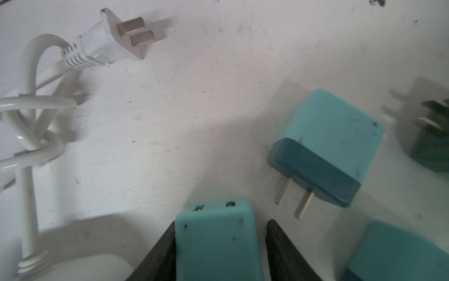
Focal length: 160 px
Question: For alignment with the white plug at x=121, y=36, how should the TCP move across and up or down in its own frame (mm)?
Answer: Move the gripper 60 millimeters to the left and 96 millimeters up.

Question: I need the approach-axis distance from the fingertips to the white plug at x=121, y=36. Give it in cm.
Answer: Looks like 5.0 centimeters.

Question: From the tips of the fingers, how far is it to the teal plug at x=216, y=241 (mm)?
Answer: Roughly 22 millimeters.

